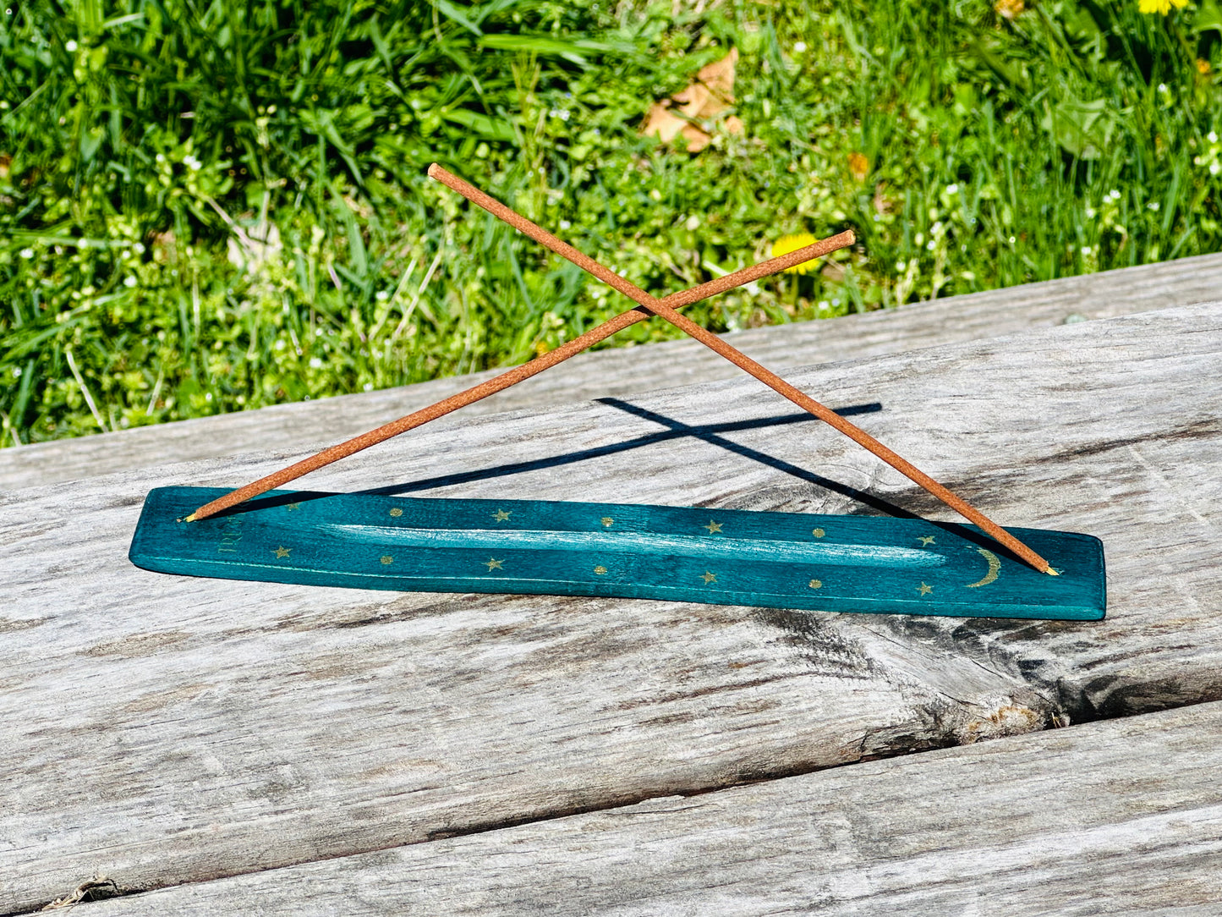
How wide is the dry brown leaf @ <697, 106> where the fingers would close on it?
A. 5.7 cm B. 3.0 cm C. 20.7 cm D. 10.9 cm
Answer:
B
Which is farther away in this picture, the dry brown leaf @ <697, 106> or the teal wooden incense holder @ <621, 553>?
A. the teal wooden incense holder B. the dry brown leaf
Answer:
B
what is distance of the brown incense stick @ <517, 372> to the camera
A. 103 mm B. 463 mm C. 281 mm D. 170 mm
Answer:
B
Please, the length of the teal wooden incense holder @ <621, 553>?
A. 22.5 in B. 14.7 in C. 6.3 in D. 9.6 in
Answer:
D
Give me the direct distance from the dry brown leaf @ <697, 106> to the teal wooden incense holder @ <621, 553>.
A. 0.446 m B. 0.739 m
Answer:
A
